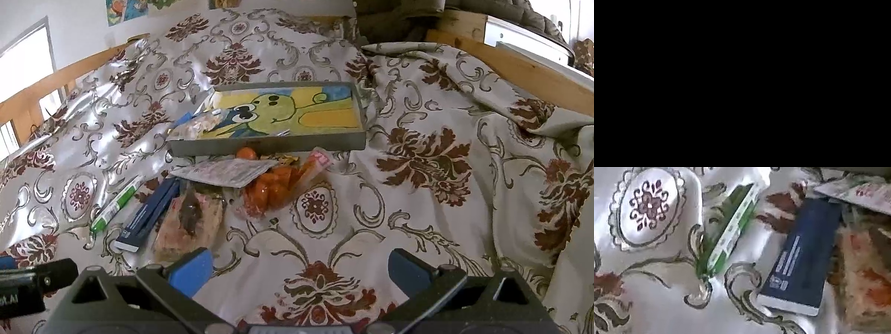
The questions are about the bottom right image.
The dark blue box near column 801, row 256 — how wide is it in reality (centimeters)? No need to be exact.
Close to 4 cm.
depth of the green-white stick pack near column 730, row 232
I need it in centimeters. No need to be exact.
It's 32 cm away.
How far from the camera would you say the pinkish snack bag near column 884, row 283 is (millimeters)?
About 307 mm.
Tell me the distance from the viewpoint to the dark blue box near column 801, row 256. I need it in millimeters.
I'd say 329 mm.
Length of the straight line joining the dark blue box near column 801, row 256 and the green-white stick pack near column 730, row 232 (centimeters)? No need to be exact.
Around 6 cm, point to point.
